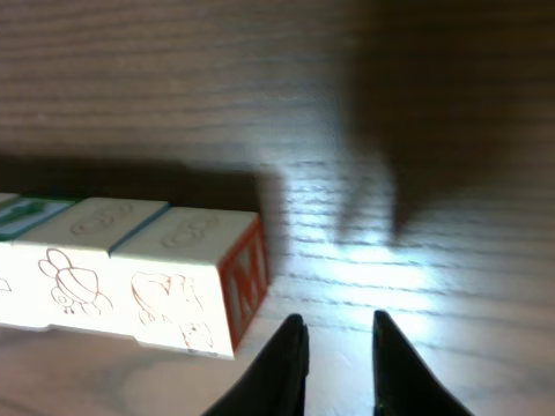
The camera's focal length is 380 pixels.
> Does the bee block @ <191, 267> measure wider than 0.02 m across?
Yep.
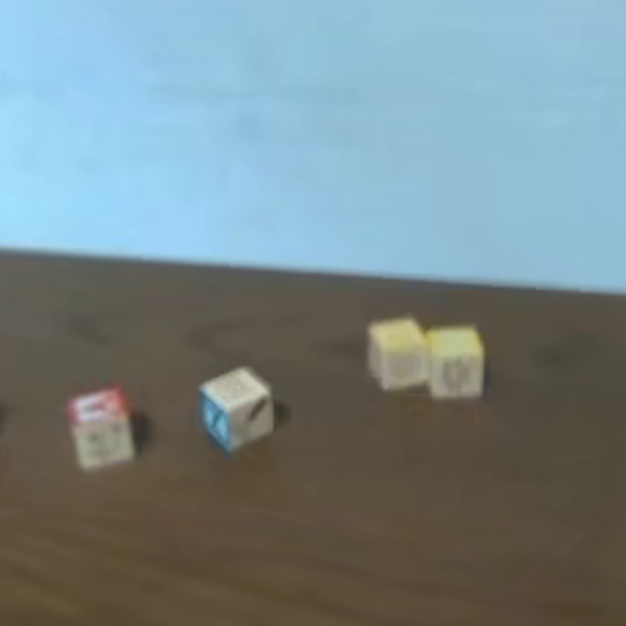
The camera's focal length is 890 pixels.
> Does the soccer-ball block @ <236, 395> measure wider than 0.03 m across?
Yep.
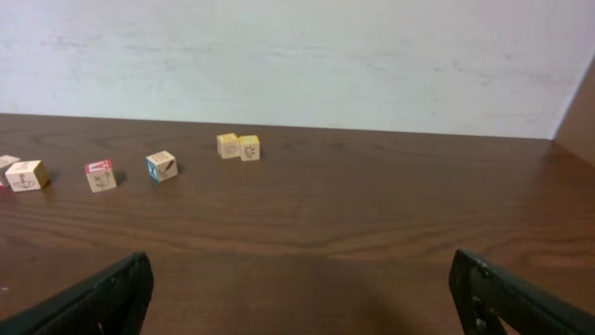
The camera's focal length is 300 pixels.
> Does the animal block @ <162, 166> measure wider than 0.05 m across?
Nope.
